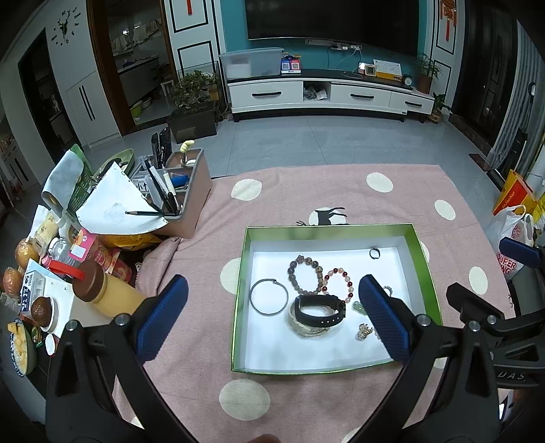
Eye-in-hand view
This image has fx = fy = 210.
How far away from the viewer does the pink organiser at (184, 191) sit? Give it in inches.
15 in
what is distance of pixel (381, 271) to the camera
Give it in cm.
32 cm
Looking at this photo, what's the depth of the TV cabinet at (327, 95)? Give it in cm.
157 cm
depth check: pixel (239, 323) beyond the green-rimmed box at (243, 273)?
No
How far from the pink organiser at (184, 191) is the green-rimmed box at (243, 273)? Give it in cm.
20 cm
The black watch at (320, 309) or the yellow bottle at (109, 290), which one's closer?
The yellow bottle
